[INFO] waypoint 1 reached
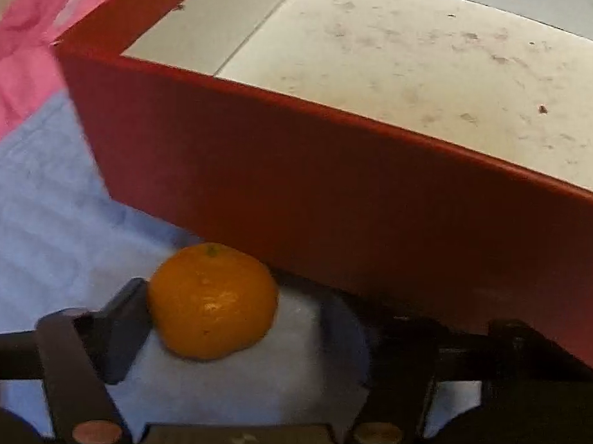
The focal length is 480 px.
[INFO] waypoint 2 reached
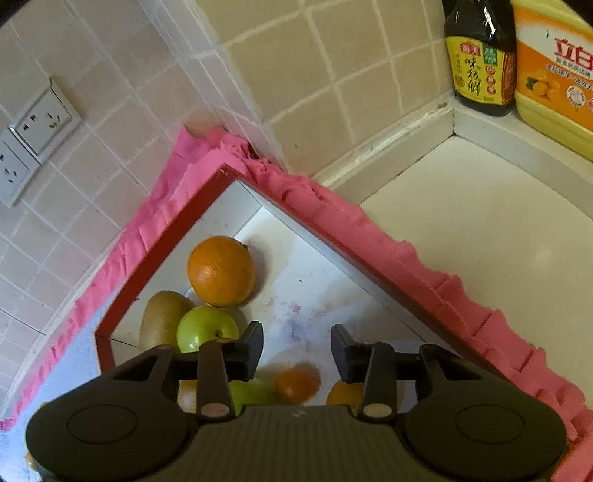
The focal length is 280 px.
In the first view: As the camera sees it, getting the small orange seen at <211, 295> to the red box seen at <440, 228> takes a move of 5.0 cm right, 2.2 cm up and 3.8 cm back.
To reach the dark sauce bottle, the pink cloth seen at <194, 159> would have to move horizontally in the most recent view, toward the right.
